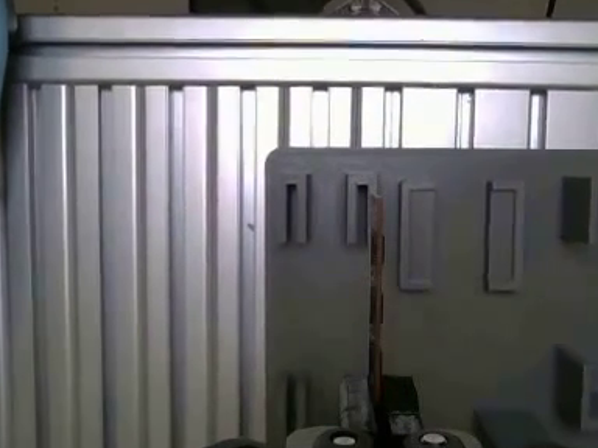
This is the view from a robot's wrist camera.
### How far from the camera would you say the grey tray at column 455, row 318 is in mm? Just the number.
332

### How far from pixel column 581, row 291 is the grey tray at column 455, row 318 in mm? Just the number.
70

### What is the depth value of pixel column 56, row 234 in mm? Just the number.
351

